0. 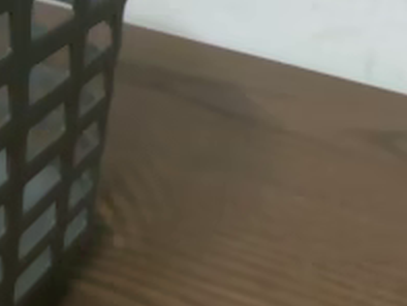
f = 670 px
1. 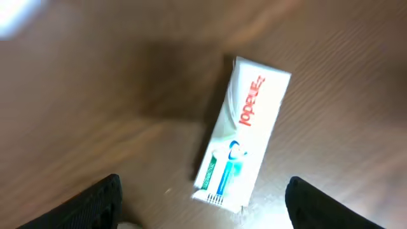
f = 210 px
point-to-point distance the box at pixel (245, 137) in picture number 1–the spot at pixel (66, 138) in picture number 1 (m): 0.180
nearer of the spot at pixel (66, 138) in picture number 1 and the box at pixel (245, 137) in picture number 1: box at pixel (245, 137) in picture number 1
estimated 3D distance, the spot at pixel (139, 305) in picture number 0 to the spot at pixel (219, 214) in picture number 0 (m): 0.090
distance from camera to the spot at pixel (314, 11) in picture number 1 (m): 0.192
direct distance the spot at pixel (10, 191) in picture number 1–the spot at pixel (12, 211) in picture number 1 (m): 0.022
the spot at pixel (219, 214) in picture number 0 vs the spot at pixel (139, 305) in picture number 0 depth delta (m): 0.070
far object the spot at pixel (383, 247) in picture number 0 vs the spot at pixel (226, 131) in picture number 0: spot at pixel (226, 131) in picture number 0
